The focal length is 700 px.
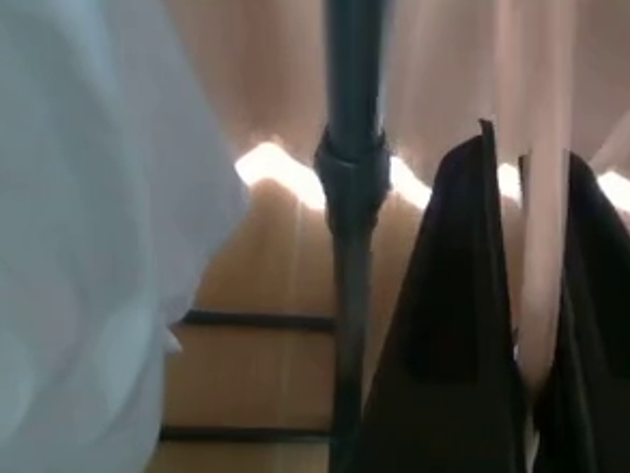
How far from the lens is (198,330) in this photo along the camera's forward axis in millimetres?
1018

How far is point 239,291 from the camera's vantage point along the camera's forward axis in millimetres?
1044

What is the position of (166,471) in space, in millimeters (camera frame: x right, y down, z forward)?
(-182, 301, 971)

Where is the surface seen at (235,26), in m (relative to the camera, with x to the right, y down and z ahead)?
(-0.085, -0.233, 0.796)

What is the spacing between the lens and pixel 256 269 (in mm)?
1053

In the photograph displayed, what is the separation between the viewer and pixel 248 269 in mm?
1055

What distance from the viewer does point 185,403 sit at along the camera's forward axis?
99.2 cm

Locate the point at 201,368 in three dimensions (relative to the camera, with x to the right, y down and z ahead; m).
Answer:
(-0.145, 0.177, 1.002)

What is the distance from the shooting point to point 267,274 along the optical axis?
1.049m

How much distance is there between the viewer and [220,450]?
974 mm

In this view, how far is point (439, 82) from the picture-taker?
2.794 feet

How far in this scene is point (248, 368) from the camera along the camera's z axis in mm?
1000
